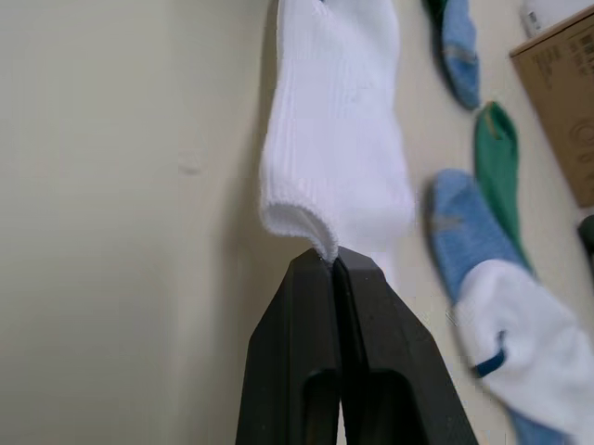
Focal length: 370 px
- What's the spatial distance between the spot at pixel (x=134, y=282) and the spot at pixel (x=449, y=339) in inches?
- ~6.3 inches.
- How far does the camera sit from the spot at pixel (x=454, y=341) in inches?
- ~7.4 inches.
- Which is nearer to us in this shot, the spot at pixel (x=215, y=165) or the spot at pixel (x=449, y=339)?
- The spot at pixel (x=215, y=165).
- I want the one farther from the camera, the spot at pixel (x=580, y=23) or the spot at pixel (x=570, y=379).
- The spot at pixel (x=580, y=23).
